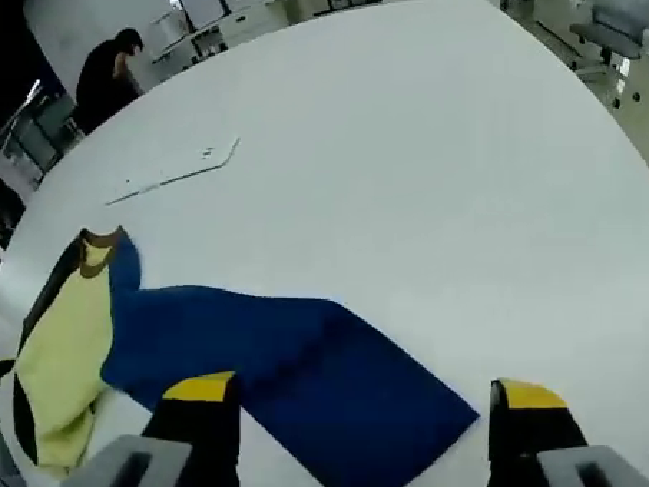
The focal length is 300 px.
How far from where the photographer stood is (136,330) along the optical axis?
0.23 metres

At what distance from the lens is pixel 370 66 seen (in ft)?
1.20

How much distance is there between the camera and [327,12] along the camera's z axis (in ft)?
10.71

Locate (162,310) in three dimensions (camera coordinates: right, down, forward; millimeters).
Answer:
(-143, 58, 235)

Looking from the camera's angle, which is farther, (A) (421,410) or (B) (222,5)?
(B) (222,5)

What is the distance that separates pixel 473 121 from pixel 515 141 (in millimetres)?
47

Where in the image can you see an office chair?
[616,13]

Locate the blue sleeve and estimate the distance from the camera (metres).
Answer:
(315, 367), 0.169 metres

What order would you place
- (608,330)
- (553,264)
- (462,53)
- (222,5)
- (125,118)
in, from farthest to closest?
(222,5) → (125,118) → (462,53) → (553,264) → (608,330)

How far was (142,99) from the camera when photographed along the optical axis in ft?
2.74

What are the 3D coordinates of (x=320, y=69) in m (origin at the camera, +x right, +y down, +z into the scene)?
(-0.013, -0.265, 0.409)

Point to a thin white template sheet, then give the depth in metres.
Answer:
[172, 171], 0.379 metres

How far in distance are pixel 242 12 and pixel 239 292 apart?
220.9 cm

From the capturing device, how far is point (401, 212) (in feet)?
0.69

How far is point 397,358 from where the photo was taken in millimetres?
156

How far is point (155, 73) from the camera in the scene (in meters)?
2.08

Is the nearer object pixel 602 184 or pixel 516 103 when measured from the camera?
pixel 602 184

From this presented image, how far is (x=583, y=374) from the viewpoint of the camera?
108 millimetres

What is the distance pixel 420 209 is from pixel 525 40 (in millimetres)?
392

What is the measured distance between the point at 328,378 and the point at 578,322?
0.15 meters
